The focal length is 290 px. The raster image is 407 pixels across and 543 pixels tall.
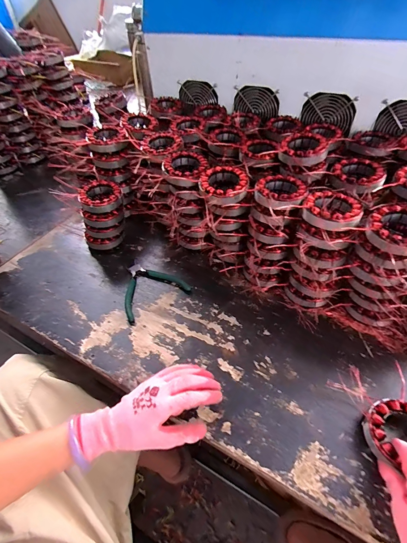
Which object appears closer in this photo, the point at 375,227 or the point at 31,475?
the point at 31,475

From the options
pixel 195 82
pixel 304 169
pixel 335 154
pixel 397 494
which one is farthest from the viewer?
pixel 195 82

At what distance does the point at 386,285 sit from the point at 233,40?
0.611 m

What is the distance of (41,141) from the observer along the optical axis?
972 mm

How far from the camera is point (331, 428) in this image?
39.6 centimetres

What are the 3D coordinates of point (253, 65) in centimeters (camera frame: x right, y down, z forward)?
(11.3, -46.6, 64.6)

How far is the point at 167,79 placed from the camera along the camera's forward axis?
77.3cm

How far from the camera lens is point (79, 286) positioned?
23.38 inches

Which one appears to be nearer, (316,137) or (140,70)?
(316,137)

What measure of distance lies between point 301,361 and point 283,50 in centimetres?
62.6

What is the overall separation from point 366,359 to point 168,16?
863mm

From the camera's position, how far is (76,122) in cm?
73.0

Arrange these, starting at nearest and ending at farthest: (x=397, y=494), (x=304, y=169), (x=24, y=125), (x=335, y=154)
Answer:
(x=397, y=494) → (x=304, y=169) → (x=335, y=154) → (x=24, y=125)

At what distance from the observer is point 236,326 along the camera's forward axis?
20.32 inches

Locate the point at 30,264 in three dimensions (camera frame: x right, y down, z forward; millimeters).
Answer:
(-382, -15, 631)

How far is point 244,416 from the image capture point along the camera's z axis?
0.411 meters

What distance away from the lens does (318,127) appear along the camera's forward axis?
655 mm

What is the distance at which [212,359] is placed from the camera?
472 millimetres

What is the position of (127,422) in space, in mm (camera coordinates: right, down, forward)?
(-94, 188, 354)

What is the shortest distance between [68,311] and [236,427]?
1.191 feet

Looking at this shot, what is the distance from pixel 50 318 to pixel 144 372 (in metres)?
0.224

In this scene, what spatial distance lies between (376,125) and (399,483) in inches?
25.57

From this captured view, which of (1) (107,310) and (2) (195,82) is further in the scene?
(2) (195,82)
